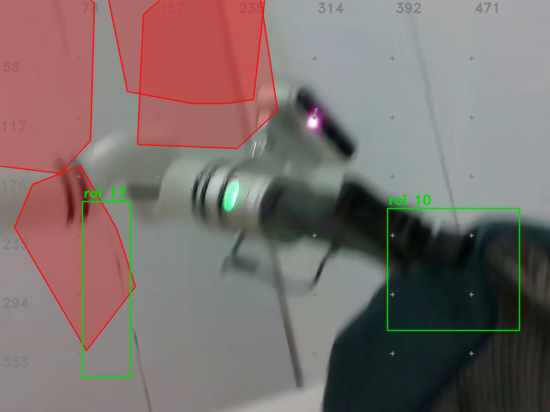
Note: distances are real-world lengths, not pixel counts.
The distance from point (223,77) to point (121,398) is 0.8 m.
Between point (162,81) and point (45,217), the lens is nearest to point (45,217).
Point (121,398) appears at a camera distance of 1.4 m.
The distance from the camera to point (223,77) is 1.5 m.
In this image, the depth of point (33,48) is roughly 1.4 m.
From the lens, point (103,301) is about 1.4 m away.
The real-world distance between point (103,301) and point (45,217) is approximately 1.0 m.
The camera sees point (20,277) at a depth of 1.4 m.
